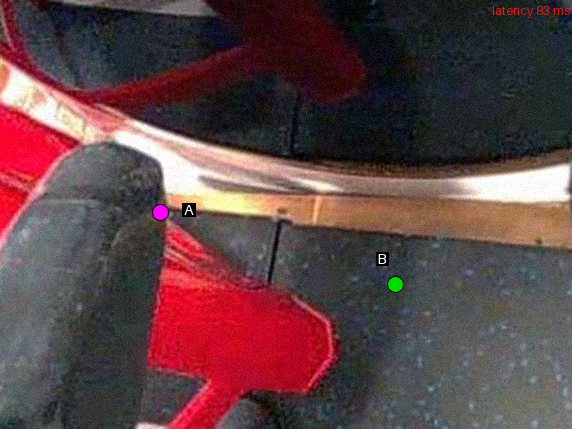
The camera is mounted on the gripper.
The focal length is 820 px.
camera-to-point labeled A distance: 4 in.
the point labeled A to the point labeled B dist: 24 in.
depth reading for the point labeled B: 28 in.
